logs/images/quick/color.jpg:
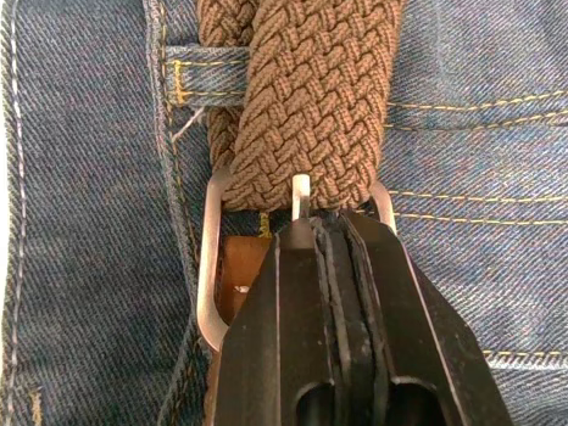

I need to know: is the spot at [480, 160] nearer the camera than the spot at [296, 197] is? No
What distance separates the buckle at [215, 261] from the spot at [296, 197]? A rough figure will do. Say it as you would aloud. Twenty millimetres
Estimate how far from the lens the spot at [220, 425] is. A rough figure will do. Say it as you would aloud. Fifty-four millimetres
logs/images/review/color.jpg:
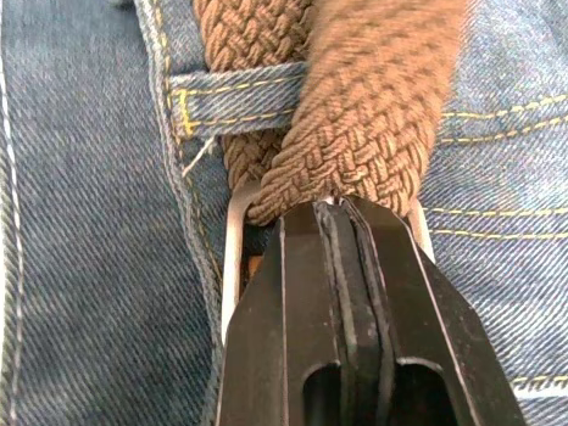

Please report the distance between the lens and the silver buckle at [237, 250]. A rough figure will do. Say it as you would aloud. Ninety-one millimetres
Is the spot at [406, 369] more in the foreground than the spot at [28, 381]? Yes
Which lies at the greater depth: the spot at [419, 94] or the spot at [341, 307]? The spot at [419, 94]
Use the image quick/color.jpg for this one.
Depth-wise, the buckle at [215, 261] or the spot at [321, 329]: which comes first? The spot at [321, 329]
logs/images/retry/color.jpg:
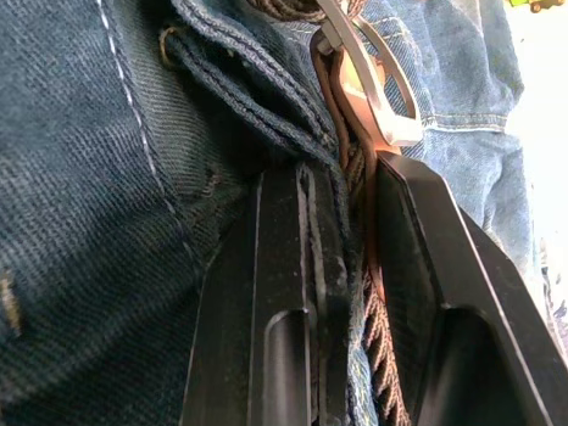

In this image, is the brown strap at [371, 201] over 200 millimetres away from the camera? No
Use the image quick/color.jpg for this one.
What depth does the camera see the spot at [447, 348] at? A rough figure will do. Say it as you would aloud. Sixty-one millimetres
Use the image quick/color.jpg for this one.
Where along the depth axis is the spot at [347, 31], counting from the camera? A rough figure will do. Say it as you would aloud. Eighty-seven millimetres
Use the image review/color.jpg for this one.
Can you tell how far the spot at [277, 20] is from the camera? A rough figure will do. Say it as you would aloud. Ninety-five millimetres
